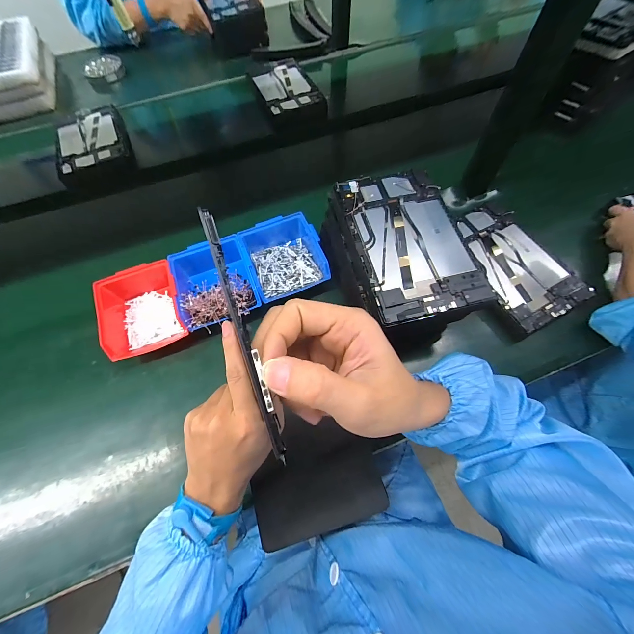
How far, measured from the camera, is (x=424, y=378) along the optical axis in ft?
0.813

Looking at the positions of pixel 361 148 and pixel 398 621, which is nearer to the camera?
pixel 398 621

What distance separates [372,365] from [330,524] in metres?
0.273

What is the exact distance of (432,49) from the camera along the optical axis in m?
1.175

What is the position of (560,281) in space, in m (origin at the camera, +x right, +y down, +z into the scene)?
(0.394, -0.057, 0.454)

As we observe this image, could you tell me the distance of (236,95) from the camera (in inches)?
37.67

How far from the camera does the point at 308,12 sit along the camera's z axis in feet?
3.081

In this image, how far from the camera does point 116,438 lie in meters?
0.412

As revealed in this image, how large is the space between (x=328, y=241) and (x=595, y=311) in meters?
0.433

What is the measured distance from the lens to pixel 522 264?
47.4 centimetres

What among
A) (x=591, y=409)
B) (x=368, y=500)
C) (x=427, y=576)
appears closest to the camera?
(x=427, y=576)

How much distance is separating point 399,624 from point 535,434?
21.0 centimetres

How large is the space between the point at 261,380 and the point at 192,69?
1.223 metres

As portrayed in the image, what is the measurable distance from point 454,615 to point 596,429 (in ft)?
2.031

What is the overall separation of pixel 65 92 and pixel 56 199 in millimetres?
566

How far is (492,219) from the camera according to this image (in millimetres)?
524

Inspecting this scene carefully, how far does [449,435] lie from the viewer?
0.797 feet

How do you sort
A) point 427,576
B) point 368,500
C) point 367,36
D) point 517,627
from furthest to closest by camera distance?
point 367,36 > point 368,500 > point 427,576 > point 517,627

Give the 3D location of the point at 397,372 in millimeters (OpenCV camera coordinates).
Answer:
(52, 36, 182)

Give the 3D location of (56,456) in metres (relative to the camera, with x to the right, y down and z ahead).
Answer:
(-0.375, 0.200, 0.404)

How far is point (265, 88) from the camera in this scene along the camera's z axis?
2.625 ft

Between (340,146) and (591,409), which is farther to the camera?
(340,146)

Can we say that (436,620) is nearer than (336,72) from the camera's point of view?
Yes
